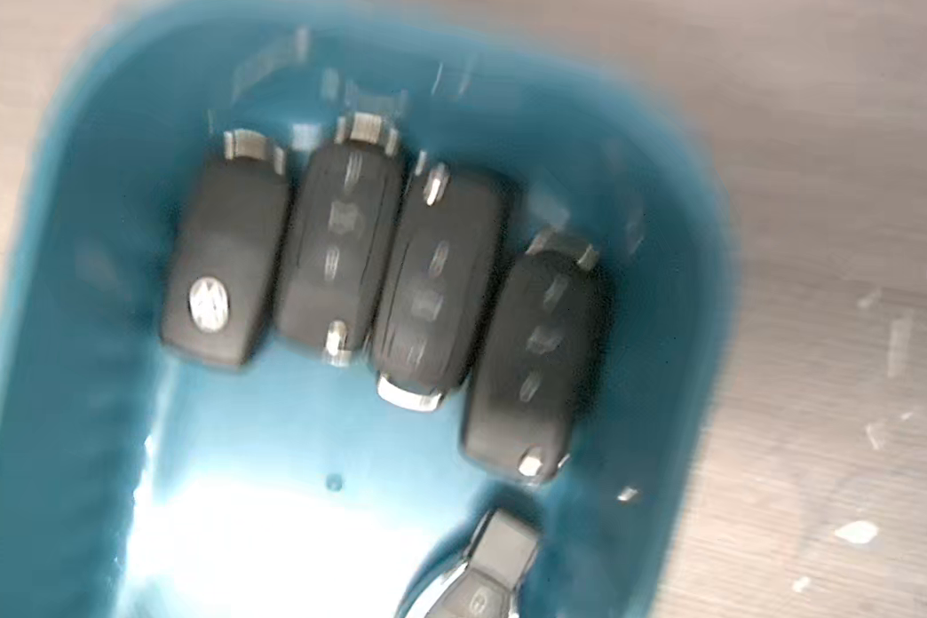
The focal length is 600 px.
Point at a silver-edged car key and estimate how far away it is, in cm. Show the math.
Location: (439, 282)
Endpoints: (387, 277), (487, 299)
Apparent size = sqrt((487 - 387)**2 + (299 - 277)**2) = 102 px
Real size ~ 3.0 cm
Depth = focal length * real size / apparent size = 600 * 3.0 / 102 = 17.6 cm
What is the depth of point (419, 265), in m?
0.176
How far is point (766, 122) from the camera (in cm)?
18.8
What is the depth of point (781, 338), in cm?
19.0
